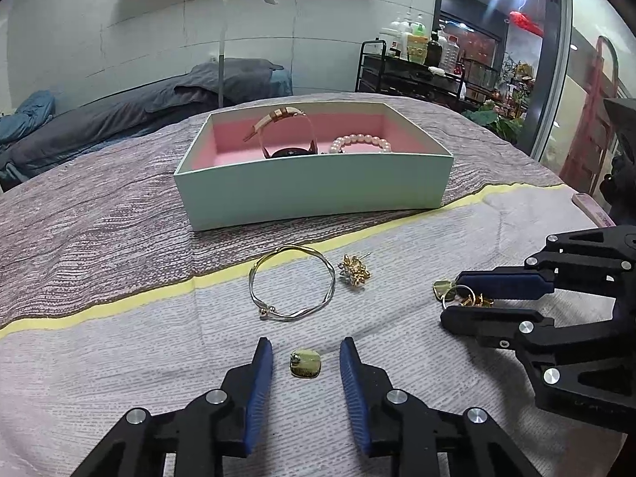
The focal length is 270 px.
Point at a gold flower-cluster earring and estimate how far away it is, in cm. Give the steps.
Location: (353, 271)
Endpoints: (353, 255), (355, 286)
Apparent size = sqrt((355 - 353)^2 + (286 - 255)^2) = 31 px
Real size: about 1.7 cm
Depth = focal length * real size / apparent size = 270 * 1.7 / 31 = 14.8 cm
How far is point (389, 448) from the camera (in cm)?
6.1
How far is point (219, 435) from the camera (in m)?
0.064
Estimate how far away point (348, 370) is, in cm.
10.2
